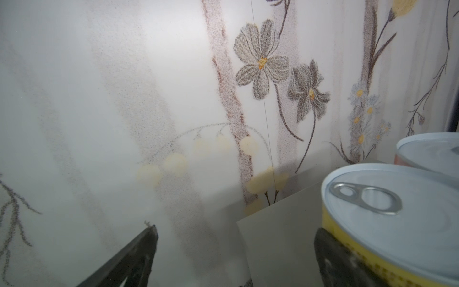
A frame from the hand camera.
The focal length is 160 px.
Euclidean distance, fingertips → the pink-orange can, in centimeters?
about 13.9 centimeters
